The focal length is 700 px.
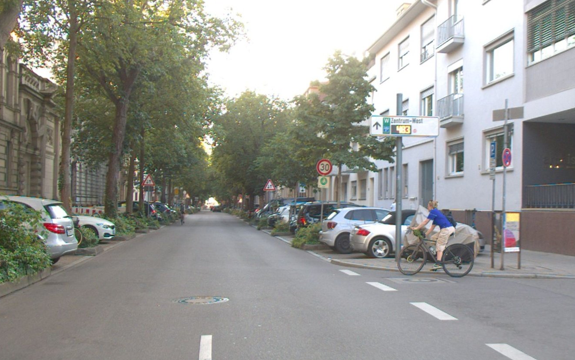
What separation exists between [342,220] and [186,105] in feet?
51.6

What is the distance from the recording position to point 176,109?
3693cm

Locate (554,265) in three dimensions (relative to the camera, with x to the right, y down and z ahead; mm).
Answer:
(6625, 2026, 16935)

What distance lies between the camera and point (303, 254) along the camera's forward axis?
23.1 m

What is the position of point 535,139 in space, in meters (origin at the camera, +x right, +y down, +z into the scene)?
(8.14, -1.28, 22.48)

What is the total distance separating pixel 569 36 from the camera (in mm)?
19860

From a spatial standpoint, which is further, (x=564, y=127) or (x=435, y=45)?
(x=435, y=45)

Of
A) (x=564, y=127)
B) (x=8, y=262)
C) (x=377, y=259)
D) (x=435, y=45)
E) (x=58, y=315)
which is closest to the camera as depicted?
(x=58, y=315)

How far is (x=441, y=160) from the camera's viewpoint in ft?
101

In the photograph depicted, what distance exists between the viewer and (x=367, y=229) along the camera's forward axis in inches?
786

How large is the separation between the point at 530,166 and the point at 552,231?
279cm

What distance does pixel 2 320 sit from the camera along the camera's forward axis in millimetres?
9749

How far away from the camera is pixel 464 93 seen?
28.0 meters

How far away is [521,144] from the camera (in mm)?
22601

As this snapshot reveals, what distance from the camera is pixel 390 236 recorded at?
19741 millimetres

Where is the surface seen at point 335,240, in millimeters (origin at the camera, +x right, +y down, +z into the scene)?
(1521, 1824, 22182)

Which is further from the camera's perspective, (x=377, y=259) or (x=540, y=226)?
(x=540, y=226)

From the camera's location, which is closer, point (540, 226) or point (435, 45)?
point (540, 226)

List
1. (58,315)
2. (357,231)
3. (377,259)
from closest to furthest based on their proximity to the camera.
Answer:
(58,315)
(377,259)
(357,231)

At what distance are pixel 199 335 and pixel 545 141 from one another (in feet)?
57.2

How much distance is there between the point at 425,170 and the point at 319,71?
10.4 meters

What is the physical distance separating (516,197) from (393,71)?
18.2 m

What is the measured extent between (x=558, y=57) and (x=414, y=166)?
15155mm
